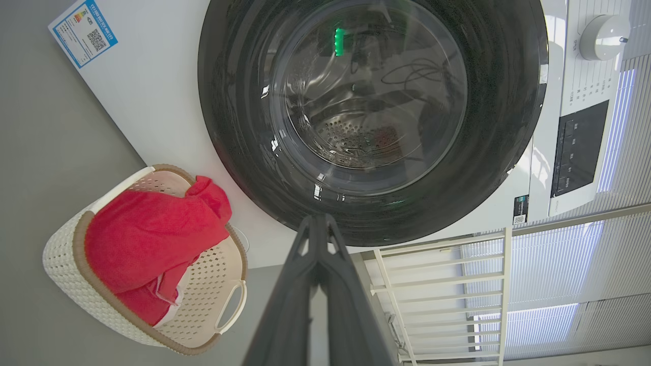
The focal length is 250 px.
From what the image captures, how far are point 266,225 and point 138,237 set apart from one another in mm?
218

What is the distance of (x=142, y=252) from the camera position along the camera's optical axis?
0.312 metres

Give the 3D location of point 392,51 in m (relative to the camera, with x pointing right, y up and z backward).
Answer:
(0.091, 0.169, -0.334)

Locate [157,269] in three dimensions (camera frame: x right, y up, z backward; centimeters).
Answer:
(-21.4, -11.8, -31.3)

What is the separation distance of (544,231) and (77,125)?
1964mm

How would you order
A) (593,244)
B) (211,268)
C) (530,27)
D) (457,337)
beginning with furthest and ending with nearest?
(457,337)
(593,244)
(211,268)
(530,27)

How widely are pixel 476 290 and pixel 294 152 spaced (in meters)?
1.726

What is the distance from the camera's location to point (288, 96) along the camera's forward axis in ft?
1.257

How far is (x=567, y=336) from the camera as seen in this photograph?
1797 millimetres

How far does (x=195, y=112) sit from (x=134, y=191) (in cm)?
15.6

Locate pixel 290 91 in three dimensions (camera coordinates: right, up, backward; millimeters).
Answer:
(-52, 130, -380)

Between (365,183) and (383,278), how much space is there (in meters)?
1.388

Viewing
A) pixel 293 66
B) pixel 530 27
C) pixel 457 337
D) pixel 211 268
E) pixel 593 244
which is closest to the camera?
pixel 530 27

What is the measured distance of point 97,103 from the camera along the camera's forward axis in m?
0.414

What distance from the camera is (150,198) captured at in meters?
0.371

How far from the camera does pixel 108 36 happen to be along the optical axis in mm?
339

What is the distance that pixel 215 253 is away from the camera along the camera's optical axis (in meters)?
0.494

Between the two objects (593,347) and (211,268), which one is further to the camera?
(593,347)

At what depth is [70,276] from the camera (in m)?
0.257

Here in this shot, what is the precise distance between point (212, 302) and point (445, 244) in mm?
1347

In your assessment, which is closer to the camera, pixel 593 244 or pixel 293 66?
pixel 293 66

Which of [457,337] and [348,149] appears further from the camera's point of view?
[457,337]

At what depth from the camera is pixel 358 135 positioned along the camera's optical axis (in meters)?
0.406
